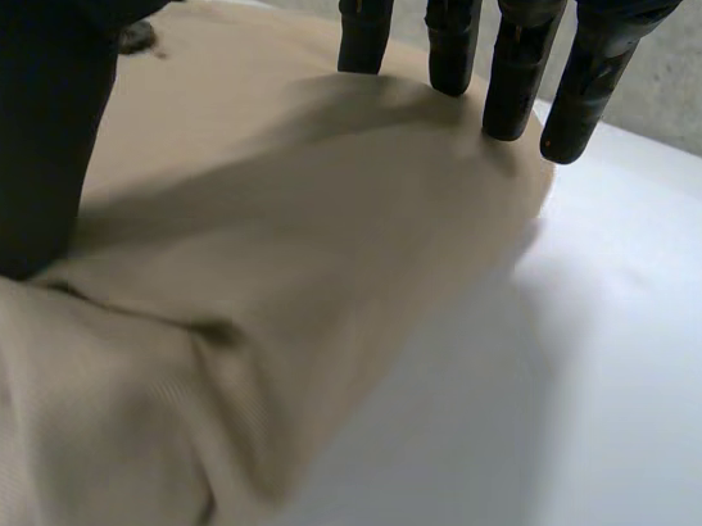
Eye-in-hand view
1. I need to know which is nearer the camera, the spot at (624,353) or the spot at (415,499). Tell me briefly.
The spot at (415,499), I think.
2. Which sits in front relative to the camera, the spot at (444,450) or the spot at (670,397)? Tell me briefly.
The spot at (444,450) is in front.
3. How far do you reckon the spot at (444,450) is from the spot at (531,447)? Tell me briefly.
That's roughly 3.8 cm.
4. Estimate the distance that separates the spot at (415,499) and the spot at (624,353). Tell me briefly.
Close to 13.6 cm.
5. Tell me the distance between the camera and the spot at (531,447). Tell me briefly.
That's 20.8 cm.
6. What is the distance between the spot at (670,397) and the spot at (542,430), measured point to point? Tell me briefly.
Roughly 7.1 cm.
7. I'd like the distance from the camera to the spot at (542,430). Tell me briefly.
Its depth is about 21.4 cm.
